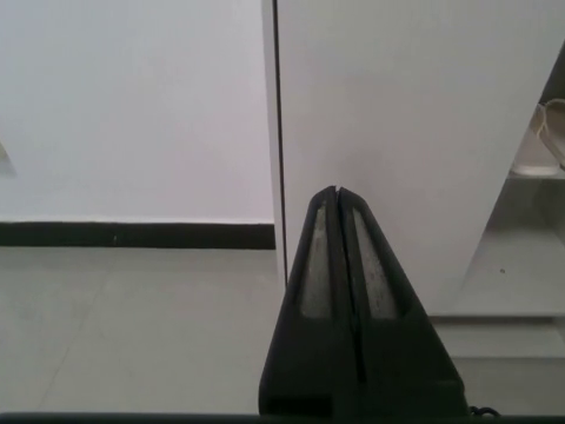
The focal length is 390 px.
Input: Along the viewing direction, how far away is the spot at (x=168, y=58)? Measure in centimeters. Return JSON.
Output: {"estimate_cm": 54.6}
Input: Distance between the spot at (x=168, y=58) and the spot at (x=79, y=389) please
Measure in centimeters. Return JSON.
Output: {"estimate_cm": 49.4}
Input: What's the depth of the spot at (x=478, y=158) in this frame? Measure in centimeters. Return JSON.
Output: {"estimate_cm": 34.5}
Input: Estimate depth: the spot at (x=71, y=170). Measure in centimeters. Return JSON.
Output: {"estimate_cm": 67.5}
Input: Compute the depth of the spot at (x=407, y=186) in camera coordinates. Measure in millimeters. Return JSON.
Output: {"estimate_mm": 367}
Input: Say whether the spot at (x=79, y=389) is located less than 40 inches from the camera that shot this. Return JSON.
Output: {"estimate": true}
